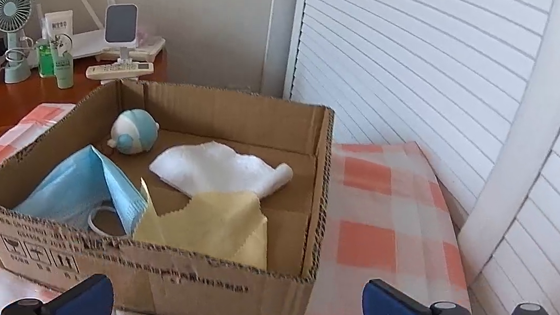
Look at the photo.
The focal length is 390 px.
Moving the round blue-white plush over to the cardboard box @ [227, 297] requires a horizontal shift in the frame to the right.
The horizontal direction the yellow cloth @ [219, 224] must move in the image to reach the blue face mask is left.
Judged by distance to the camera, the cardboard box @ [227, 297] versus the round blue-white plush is closer.
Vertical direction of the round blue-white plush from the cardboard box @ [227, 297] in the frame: up
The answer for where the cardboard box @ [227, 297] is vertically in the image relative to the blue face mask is down.
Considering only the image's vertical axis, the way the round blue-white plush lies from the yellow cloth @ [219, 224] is up.
